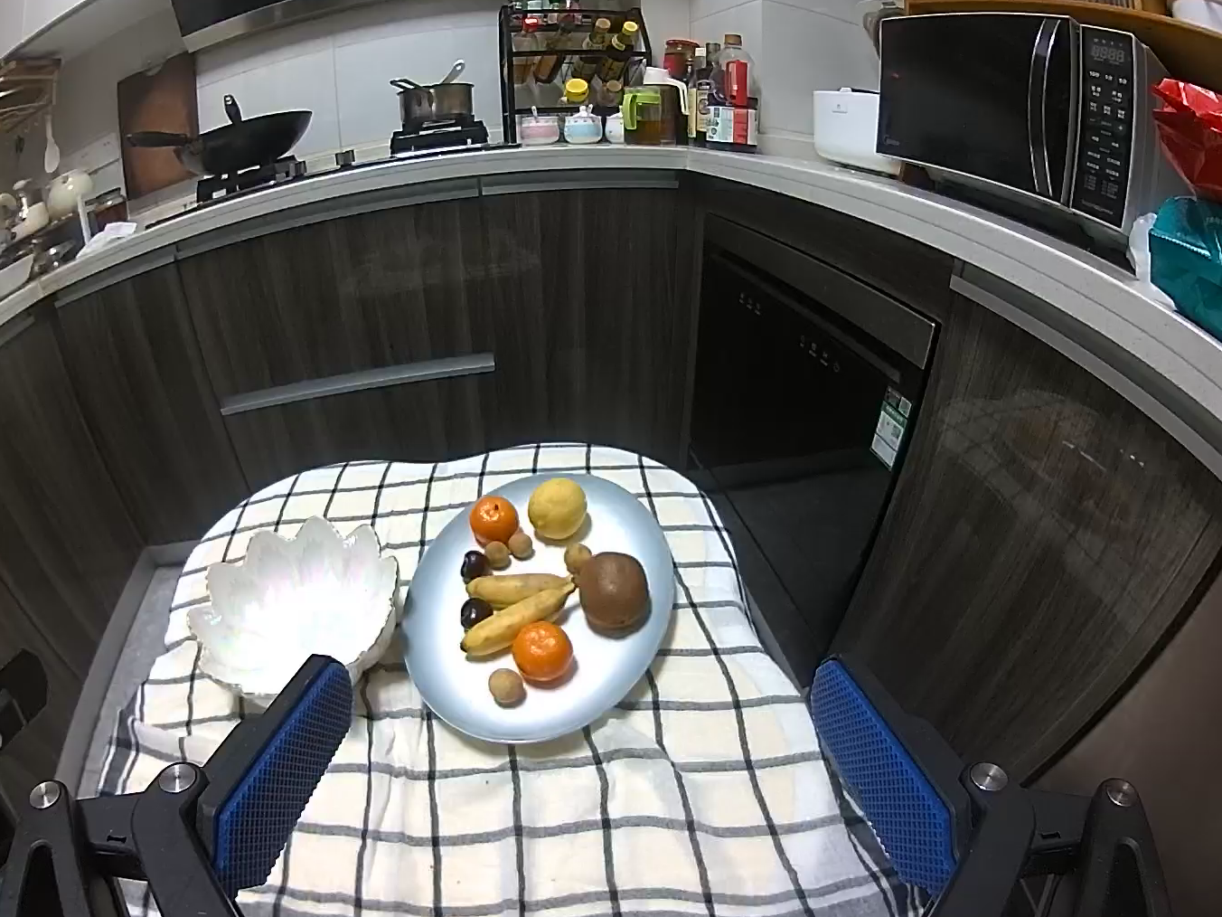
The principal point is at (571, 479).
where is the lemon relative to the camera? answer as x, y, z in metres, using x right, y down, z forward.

(-0.025, 0.011, 0.518)

